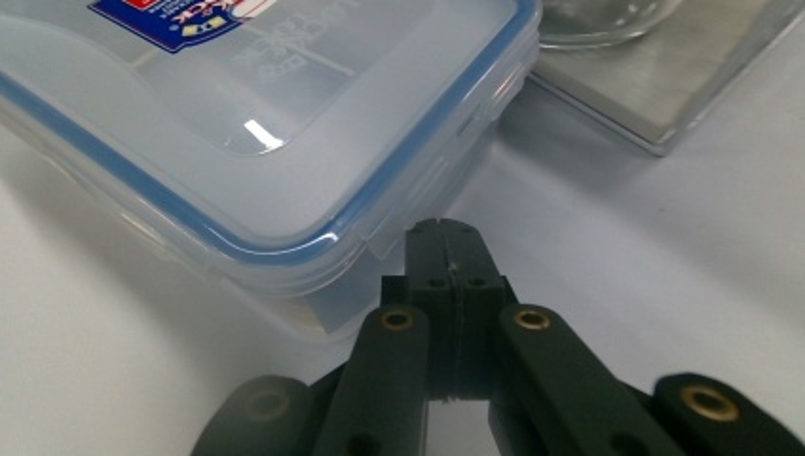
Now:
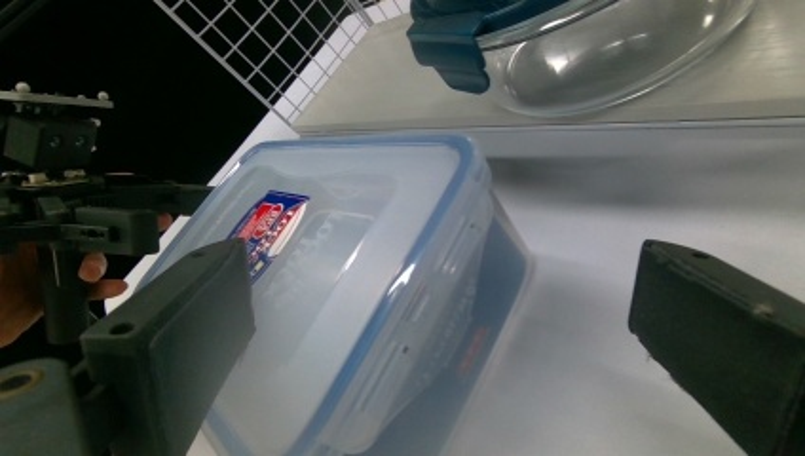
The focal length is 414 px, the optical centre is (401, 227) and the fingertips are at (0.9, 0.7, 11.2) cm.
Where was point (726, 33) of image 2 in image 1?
[624, 37]
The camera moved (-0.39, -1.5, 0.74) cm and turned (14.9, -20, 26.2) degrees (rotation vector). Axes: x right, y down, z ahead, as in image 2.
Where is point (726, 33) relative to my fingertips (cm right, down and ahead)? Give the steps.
Same point in image 1: (624, 37)
Lens distortion: small
With the camera's turn undone = (624, 37) rotated by (-14.9, 20, -26.2) degrees = (701, 6)
Shift in y = 6 - 33 = -27 px
Pixels from centre = 6 - 227 = -221 px
Depth = (focal length * move down - pixels from centre * move ahead) / shift = (414 * (-1.5) - (-221) * 0.74) / (-27) = (-621 - (-163.54)) / (-27) = -457.46 / (-27) = 16.9 cm
Right of the camera: about 13.4 cm
Down from the camera: about -8.0 cm
Offset = (right, down, depth) - fingertips = (13.4, -8.0, 16.9) - (0.9, 0.7, 11.2) = (12.5, -8.7, 5.7) cm
Would the fingertips close on that exact spot? no
